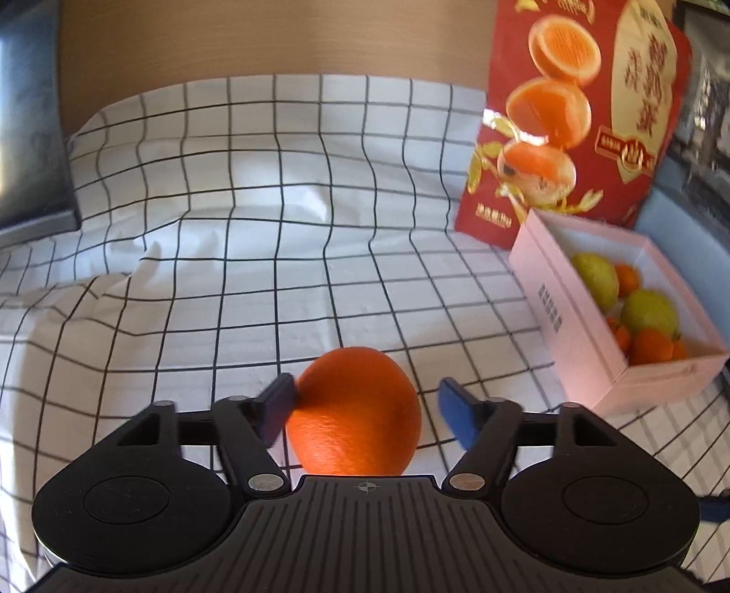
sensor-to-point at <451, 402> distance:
0.122 m
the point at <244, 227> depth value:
0.288 m
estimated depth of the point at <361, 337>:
0.261 m
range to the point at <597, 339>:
0.202 m
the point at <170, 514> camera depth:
0.046 m
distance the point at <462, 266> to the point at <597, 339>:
0.164 m
